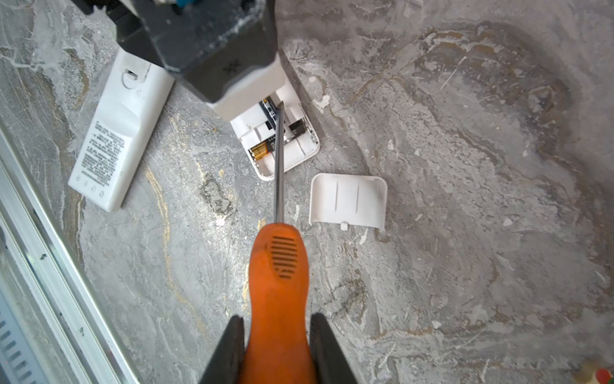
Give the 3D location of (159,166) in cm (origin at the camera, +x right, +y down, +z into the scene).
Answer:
(-13.1, -2.1, 21.3)

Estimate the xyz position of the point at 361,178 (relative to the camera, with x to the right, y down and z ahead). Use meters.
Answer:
(0.039, -0.010, 0.201)

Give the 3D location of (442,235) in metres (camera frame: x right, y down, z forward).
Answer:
(0.098, 0.030, 0.209)

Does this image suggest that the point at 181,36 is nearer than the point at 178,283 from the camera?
Yes

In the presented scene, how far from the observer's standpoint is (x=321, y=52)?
0.20 m

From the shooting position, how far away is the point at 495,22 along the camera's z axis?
0.642 ft

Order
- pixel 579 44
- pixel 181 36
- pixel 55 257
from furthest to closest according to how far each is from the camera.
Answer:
1. pixel 55 257
2. pixel 579 44
3. pixel 181 36

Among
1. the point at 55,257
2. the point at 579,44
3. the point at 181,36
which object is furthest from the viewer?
the point at 55,257

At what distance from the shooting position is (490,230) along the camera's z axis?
20.7 centimetres

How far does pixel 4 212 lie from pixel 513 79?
1.507 ft

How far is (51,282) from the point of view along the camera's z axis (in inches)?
8.93

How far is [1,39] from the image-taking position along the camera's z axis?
0.21 meters

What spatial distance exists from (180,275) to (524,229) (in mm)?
269

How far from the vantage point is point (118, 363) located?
0.752 feet

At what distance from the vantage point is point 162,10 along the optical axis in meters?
0.06

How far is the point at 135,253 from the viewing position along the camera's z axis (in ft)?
0.72

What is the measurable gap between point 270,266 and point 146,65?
0.19 m

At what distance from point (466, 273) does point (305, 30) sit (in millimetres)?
211

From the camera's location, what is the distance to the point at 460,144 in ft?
0.67

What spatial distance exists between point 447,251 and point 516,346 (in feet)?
0.26

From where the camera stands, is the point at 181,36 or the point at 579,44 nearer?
the point at 181,36

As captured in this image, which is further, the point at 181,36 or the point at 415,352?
the point at 415,352

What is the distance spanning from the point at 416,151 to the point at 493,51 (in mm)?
82
